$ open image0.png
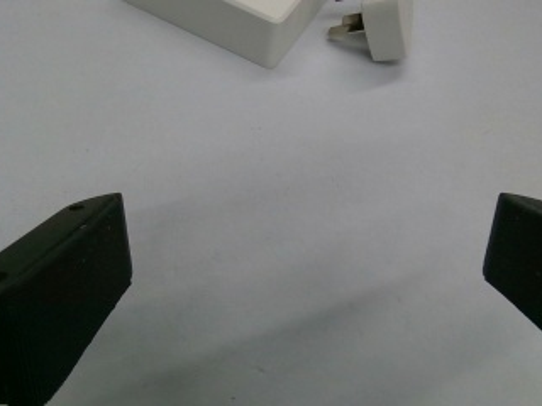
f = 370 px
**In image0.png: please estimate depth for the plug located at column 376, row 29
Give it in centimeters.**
16.1 centimeters.

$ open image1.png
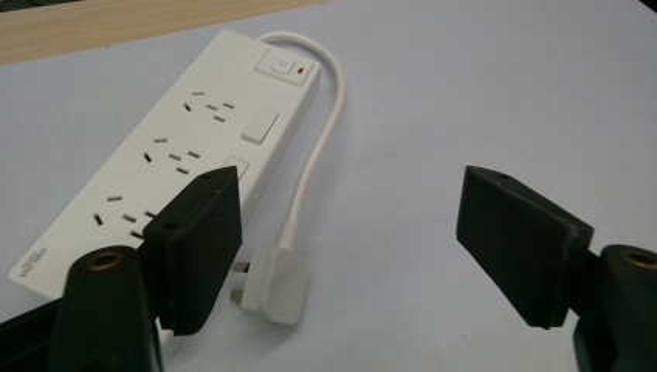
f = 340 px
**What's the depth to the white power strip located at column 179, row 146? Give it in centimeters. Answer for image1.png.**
20.6 centimeters.

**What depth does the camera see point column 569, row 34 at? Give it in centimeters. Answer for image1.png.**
36.4 centimeters.

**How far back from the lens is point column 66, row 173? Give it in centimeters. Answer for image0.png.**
13.0 centimeters.

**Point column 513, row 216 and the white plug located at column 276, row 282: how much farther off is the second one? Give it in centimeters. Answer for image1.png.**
8.2 centimeters.

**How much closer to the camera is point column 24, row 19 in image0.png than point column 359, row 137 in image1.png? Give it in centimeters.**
9.6 centimeters.

